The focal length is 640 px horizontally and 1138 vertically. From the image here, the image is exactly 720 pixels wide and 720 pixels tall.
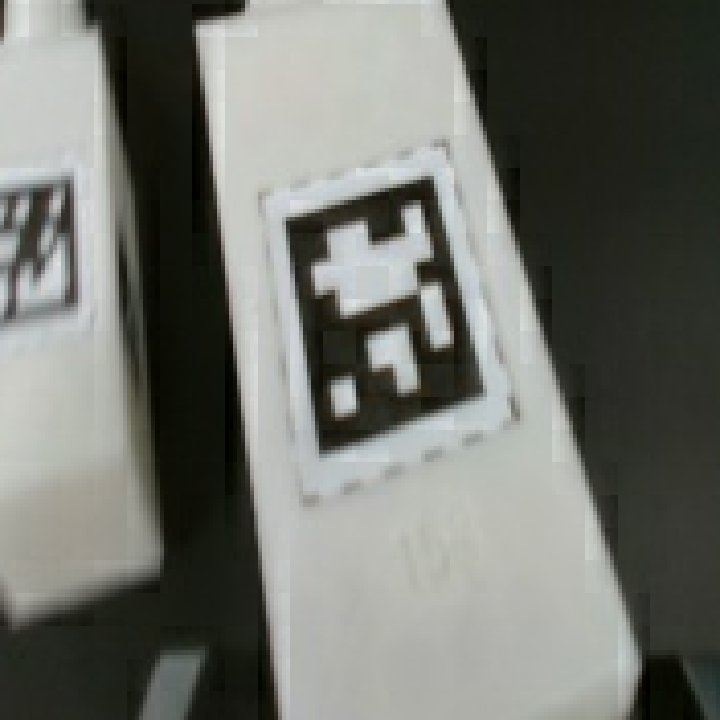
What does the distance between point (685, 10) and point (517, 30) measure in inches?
2.49

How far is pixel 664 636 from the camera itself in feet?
0.585

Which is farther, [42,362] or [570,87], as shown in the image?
[570,87]

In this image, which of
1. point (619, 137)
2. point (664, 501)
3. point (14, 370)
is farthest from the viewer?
point (619, 137)

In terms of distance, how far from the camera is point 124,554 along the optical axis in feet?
0.528

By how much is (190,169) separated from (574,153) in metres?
0.120

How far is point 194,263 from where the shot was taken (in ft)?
0.610

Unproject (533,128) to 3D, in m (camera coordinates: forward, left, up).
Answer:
(0.207, -0.056, 0.042)

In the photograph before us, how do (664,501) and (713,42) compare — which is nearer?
(664,501)

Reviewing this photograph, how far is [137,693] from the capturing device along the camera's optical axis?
0.163 metres

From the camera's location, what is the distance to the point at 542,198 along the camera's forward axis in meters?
0.202

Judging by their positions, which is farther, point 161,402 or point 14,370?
point 161,402

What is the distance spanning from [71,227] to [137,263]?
0.034m

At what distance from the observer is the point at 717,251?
0.672 ft

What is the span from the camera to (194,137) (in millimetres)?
194

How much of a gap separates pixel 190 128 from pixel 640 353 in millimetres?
141

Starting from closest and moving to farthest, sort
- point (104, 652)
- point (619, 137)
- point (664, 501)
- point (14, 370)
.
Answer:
point (14, 370)
point (104, 652)
point (664, 501)
point (619, 137)

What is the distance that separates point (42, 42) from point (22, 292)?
0.036 m

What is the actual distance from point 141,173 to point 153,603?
70 millimetres

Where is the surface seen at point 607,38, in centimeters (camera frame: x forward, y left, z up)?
(21.7, -8.5, 6.2)

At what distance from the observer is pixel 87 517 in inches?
5.82

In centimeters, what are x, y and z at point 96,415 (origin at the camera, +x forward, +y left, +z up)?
(14.1, 5.6, -0.7)

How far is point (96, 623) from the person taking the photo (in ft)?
0.540
